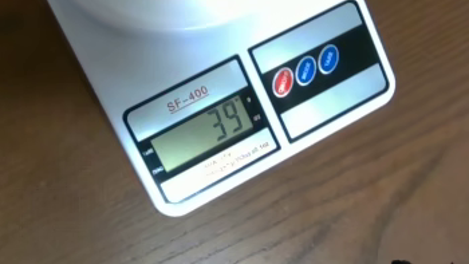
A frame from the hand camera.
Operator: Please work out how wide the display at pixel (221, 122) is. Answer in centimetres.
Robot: 1.9 centimetres
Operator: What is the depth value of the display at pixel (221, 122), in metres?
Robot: 0.227 metres
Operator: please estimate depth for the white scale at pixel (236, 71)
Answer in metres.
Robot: 0.226 metres
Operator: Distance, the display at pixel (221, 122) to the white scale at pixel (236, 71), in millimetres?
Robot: 27 millimetres
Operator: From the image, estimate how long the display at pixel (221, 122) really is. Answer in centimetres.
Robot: 5.1 centimetres
